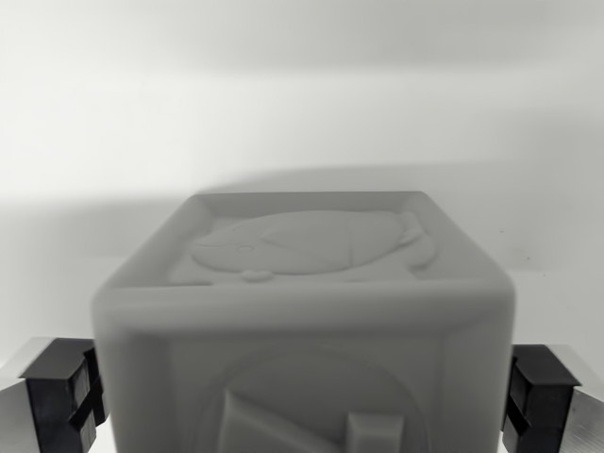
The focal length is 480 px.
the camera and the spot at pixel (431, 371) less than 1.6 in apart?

No

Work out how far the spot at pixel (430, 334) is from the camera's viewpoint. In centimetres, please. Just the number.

6.5

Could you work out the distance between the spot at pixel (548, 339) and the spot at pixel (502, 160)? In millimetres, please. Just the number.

48

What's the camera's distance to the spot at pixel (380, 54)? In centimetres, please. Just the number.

10.2

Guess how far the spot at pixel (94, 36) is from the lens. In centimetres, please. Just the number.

10.2

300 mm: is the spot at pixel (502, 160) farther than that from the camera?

No

